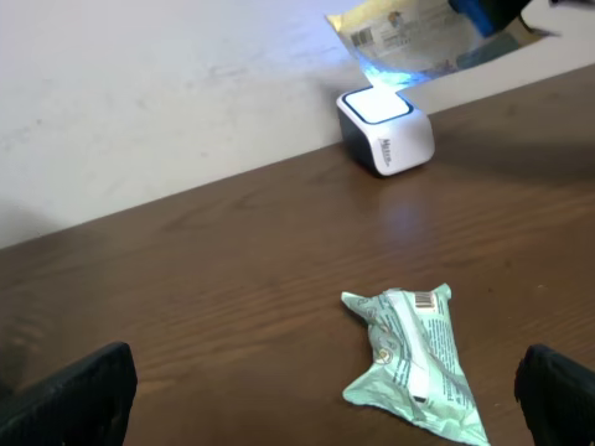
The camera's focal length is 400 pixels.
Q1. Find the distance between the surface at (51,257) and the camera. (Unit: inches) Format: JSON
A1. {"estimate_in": 19.9}

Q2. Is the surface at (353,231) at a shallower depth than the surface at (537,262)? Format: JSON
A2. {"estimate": false}

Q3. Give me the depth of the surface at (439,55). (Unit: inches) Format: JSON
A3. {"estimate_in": 14.5}

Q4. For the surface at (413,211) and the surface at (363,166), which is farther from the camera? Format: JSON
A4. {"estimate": "surface at (363,166)"}

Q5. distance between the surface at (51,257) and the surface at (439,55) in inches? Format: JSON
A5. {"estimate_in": 19.4}

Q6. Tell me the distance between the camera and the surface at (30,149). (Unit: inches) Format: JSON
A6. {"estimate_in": 20.2}

